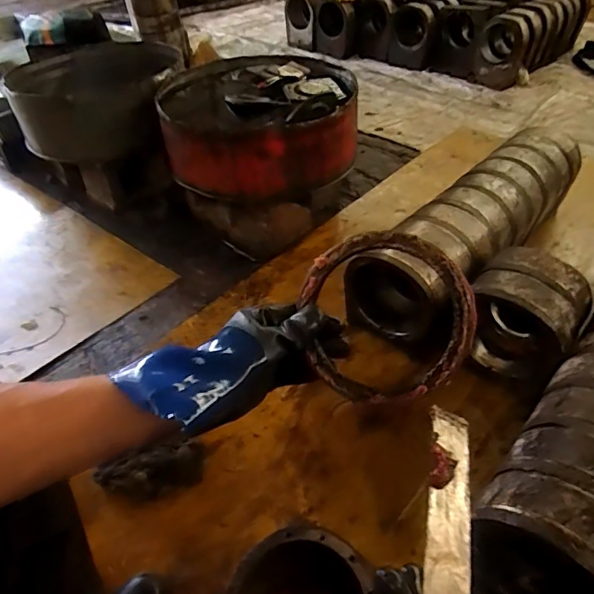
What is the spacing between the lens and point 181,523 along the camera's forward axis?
0.846 m

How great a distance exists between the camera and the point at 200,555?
0.802 metres

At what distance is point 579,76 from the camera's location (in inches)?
91.49

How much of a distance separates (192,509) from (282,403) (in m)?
0.278

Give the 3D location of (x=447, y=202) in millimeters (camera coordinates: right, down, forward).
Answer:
(360, -225, 1145)

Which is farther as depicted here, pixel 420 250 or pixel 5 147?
pixel 5 147

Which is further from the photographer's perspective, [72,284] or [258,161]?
[72,284]

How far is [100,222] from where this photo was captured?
58.12 inches

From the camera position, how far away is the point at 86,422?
38.3 centimetres

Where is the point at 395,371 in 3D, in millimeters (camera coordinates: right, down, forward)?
(221, 168, 1078)

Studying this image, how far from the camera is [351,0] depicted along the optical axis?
2473mm

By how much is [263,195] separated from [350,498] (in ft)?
2.537

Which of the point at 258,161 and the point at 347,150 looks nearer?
the point at 258,161

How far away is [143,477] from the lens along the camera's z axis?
86.3 cm

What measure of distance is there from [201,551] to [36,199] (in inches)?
52.41

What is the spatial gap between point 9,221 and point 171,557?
1210 mm

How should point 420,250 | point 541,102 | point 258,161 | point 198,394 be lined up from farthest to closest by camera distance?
point 541,102
point 258,161
point 420,250
point 198,394

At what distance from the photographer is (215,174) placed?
1.218 meters

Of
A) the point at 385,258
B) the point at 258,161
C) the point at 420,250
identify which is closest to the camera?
the point at 420,250

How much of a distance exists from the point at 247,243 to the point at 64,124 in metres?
0.653

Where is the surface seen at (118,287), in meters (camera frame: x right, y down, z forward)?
(-0.481, -0.026, 1.294)

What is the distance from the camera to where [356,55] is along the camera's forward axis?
2580 millimetres

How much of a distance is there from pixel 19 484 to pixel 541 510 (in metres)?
0.592
